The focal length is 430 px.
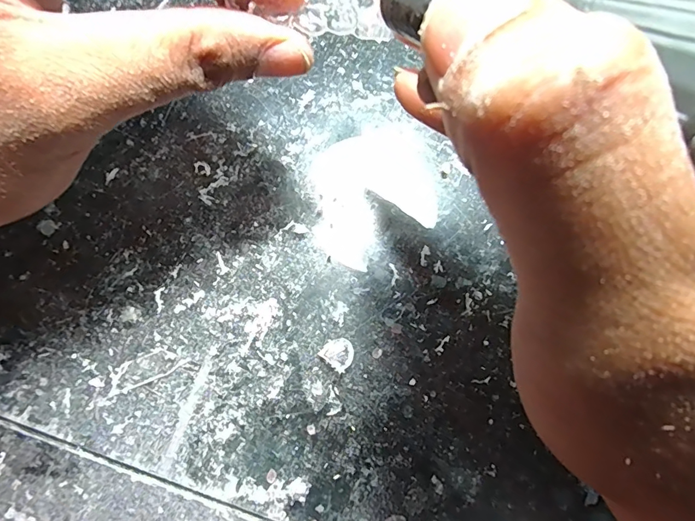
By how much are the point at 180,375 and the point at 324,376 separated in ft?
0.18

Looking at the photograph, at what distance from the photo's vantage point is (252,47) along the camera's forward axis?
4.37 inches

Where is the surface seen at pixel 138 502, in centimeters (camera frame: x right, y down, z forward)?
(-7.7, 8.9, 15.9)

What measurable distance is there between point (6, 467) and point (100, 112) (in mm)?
144

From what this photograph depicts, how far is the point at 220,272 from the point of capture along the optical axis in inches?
6.94

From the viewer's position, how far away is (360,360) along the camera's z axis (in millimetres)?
170

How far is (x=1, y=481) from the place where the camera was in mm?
159

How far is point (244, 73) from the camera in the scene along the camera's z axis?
117 millimetres

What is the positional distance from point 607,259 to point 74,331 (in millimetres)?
185

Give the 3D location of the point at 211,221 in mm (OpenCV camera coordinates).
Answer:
(-57, -16, 181)

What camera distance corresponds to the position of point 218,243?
179 millimetres

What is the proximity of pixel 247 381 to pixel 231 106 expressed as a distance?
12.0cm

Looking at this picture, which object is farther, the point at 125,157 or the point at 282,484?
the point at 125,157

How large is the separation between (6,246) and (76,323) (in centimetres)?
4.5

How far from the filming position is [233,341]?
6.71 inches

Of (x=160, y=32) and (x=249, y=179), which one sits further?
(x=249, y=179)

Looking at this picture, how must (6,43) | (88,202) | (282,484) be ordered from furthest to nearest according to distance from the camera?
(88,202) → (282,484) → (6,43)

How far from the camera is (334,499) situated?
158mm

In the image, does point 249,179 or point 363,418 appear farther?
point 249,179

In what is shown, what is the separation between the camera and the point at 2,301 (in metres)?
0.17

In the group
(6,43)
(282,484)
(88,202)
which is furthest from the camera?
(88,202)

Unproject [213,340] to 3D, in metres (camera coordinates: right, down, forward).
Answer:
(-0.053, 0.032, 0.171)

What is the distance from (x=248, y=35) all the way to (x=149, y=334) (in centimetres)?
11.8
